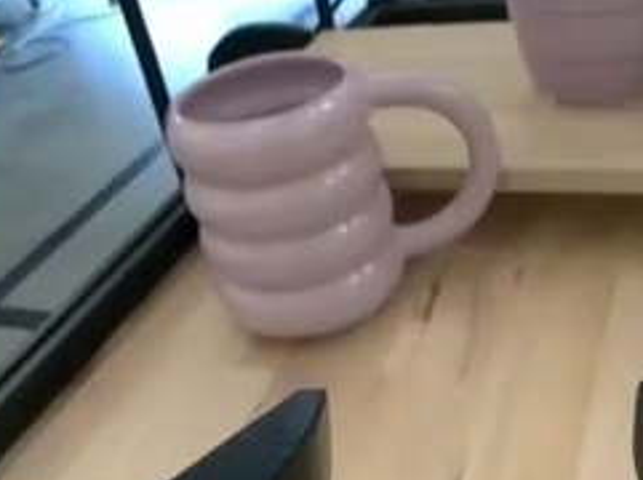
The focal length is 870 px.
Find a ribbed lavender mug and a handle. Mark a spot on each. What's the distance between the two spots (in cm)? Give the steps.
Ribbed lavender mug: at (310, 249), depth ≈ 35.3 cm
Handle: at (393, 89), depth ≈ 35.6 cm
Gap in the image plane ≈ 7.4 cm
Depth gap = 35.6 − 35.3 = 0.3 cm
Distance = √(gap in the image plane² + depth gap²) = √(7.4² + 0.3²) = 7.4 cm
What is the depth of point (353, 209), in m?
0.35
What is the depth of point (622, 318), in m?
0.36
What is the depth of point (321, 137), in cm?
33.3
